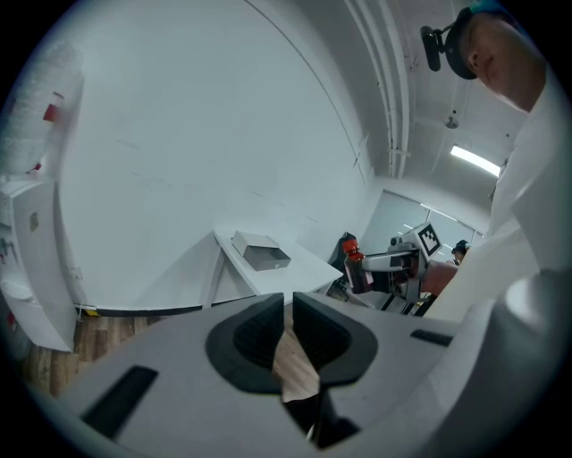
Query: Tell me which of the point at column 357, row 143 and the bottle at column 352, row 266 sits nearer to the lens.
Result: The bottle at column 352, row 266
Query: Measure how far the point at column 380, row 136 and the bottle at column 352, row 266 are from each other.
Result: 3.25 meters
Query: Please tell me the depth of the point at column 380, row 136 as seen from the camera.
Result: 2.12 meters
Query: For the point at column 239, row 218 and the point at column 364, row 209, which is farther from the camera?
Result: The point at column 364, row 209
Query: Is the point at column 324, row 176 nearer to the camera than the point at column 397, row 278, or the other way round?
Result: The point at column 397, row 278
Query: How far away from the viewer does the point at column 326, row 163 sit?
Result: 1.24 meters
